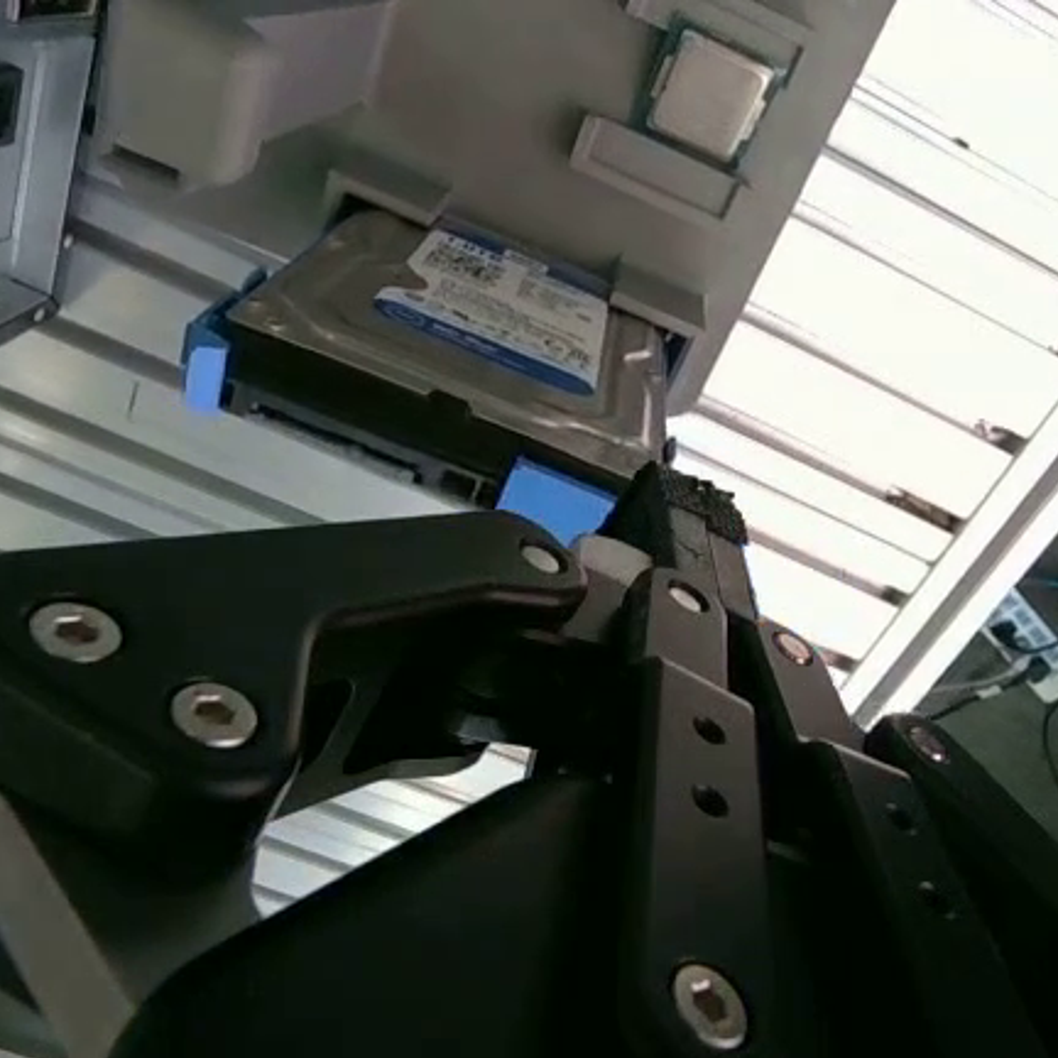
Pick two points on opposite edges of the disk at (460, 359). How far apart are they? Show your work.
True size ≈ 10.1 cm
Edges: (262, 284), (663, 437)
Apparent size = √((663 − 262)² + (437 − 284)²) = 429 px
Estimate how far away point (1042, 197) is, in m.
0.330
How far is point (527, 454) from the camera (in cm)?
21.7
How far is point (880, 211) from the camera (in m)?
0.334
